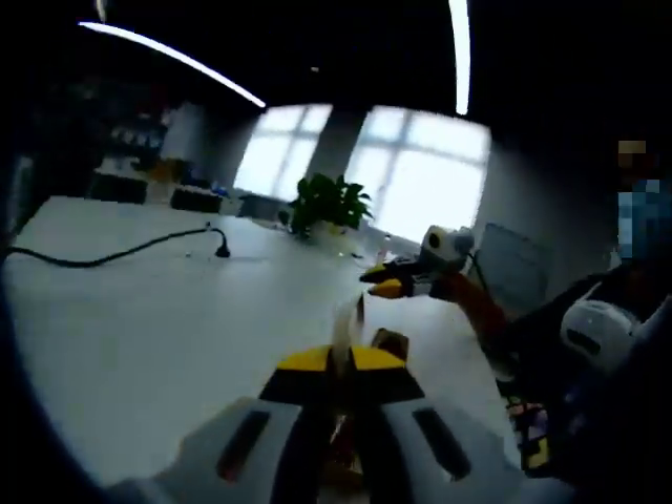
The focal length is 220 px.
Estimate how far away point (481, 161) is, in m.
2.05
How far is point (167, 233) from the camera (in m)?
0.43
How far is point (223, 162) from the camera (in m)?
3.79
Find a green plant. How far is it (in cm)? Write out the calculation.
Location: (328, 200)
Edges: (318, 173), (327, 221)
Apparent size = √((327 − 318)² + (221 − 173)²) = 49 px
Actual size ≈ 23.5 cm
Distance from the camera = focal length × actual size / apparent size = 220 × 23.5 / 49 = 105.5 cm
